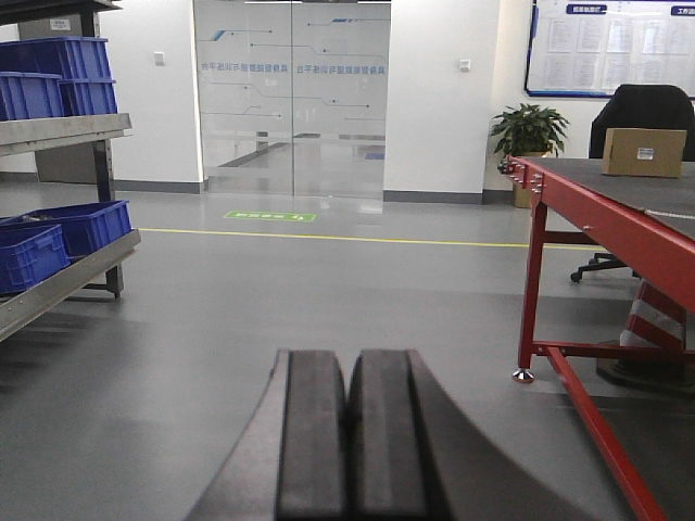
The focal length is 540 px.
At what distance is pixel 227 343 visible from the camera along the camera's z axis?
217.6 centimetres

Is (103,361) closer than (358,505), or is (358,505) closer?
(358,505)

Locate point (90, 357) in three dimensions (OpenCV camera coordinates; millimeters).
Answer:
(-968, 434, 2051)

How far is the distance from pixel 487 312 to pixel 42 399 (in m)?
1.838

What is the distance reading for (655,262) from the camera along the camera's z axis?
99.7cm

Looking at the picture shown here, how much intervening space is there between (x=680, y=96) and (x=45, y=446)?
11.152ft

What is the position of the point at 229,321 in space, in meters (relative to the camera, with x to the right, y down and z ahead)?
(-0.518, 0.349, 2.386)

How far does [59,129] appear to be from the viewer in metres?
1.886

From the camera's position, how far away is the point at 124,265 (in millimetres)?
3132

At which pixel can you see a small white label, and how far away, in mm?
(644, 154), 1755 mm

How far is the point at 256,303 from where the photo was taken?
8.526ft

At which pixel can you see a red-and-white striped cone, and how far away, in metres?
(651, 319), 1.910 metres

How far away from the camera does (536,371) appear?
2004 millimetres

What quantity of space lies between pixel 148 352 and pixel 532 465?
1.428 meters

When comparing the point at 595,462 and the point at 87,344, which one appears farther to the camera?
the point at 87,344

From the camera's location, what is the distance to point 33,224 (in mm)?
2145

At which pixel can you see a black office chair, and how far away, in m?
(642,106), 3.038 m

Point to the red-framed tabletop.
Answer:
(592, 216)

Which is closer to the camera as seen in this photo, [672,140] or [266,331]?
[672,140]

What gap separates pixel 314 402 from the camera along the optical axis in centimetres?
9.4

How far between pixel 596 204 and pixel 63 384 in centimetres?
177.0
